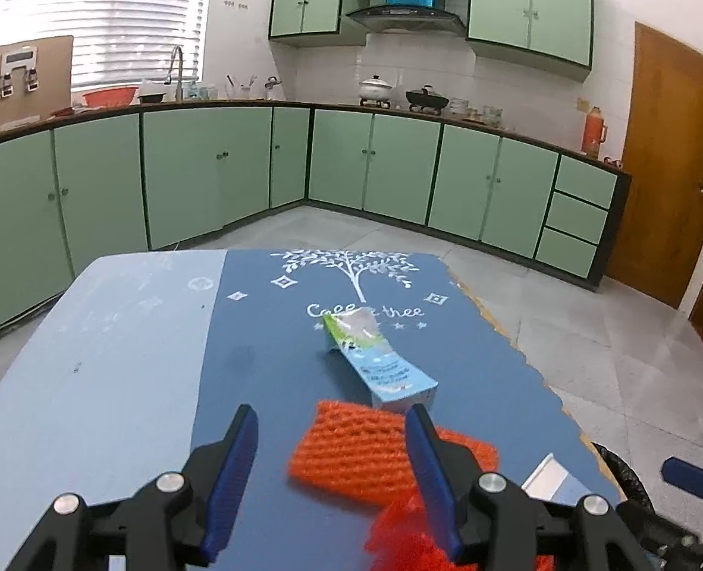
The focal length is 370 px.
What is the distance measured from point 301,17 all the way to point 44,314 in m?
2.608

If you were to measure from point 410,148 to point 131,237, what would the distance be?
5.598 ft

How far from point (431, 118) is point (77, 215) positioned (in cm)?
199.3

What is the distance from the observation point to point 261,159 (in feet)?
6.985

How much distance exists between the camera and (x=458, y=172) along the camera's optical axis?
2136 millimetres

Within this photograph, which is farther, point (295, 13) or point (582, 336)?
point (295, 13)

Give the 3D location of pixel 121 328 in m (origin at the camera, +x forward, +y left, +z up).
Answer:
(0.329, 0.242, -0.040)

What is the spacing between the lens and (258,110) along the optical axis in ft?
6.413

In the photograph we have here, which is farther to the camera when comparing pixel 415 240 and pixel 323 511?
pixel 415 240

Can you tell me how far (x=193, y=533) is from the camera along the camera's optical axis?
5.6cm

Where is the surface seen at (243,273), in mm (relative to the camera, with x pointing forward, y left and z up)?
(459, 139, 17)

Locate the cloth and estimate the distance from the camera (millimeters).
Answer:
(354,456), 204 millimeters

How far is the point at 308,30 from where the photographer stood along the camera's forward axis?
7.446 ft

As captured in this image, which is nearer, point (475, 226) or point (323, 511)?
point (323, 511)

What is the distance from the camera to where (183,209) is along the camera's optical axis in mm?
1715

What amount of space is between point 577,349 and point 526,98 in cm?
184.5

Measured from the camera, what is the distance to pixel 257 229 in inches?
85.23

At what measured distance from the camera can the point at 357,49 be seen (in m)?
2.598
